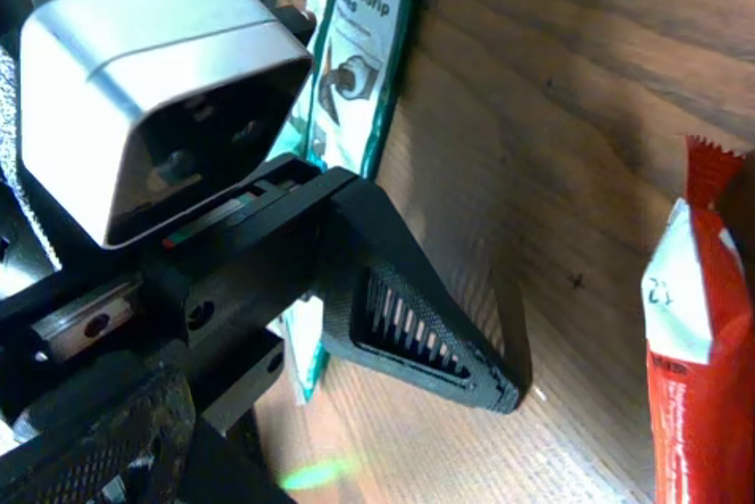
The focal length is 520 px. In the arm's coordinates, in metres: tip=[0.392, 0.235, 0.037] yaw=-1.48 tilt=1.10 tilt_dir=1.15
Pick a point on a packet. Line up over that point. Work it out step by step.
Packet: at (700, 320)
Spot straight below the gripper: (617, 370)
Gap right in the picture ≈ 0.038 m
Gap up in the picture ≈ 0.020 m
Picture right, in the arm's axes = (cos(yaw), sin(yaw)) = (cos(-1.48), sin(-1.48)) = (0.091, -0.996)
Picture up, in the arm's axes = (-sin(yaw), cos(yaw)) = (0.996, 0.091)
Move = gap right × picture right + gap up × picture up = 0.038 × (0.091, -0.996) + 0.020 × (0.996, 0.091) = (0.023, -0.036) m
Goal = tip + move = (0.392, 0.235) + (0.023, -0.036) = (0.415, 0.199) m
Distance to move = √(0.023² + (-0.036)²) = 0.043 m
Already lined up (within 0.02 m)? 0.043 ≥ 0.02, so no
